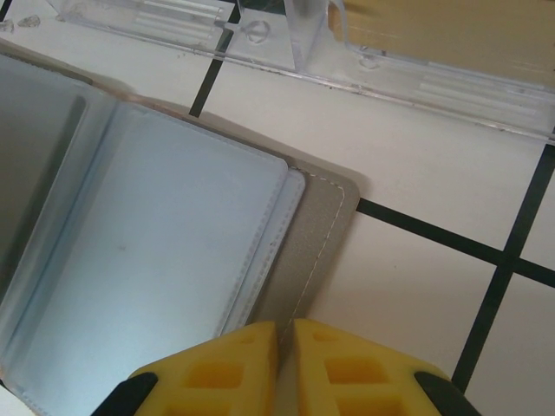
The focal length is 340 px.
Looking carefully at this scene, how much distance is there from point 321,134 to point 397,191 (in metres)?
0.027

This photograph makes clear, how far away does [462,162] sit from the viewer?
9.1cm

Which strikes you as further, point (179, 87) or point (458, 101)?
point (179, 87)

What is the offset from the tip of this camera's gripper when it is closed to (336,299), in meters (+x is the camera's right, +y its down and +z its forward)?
(0.014, -0.010, 0.001)

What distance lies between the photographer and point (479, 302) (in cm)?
8.6

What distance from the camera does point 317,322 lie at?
8.6 centimetres

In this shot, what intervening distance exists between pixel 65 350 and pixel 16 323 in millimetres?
20

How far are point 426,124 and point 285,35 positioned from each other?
1.99 inches

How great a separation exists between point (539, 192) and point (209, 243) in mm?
87

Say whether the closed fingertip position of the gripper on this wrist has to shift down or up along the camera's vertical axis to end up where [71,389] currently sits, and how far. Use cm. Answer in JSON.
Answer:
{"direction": "down", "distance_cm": 1.8}

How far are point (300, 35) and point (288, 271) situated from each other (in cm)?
7.1

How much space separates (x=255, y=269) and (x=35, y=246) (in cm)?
7.2

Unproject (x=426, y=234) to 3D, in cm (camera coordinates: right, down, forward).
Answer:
(4.0, 0.6, 9.1)

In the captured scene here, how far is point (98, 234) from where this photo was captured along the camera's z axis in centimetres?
10.2

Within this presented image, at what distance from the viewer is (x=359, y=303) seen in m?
0.093

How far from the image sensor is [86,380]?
0.098 m

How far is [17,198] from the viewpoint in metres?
0.111

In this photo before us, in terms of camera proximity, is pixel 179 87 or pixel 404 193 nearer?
pixel 404 193

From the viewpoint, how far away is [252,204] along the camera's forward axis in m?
0.093

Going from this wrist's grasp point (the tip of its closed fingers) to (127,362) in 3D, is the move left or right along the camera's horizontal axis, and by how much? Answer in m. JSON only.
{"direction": "left", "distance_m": 0.045}

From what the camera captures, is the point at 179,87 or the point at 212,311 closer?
the point at 212,311

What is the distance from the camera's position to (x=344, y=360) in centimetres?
7.0

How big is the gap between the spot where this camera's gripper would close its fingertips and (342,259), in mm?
27

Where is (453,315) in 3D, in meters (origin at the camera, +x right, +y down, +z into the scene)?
(0.045, 0.027, 0.087)

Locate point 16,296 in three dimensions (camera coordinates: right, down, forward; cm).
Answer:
(-8.1, 2.7, 10.6)
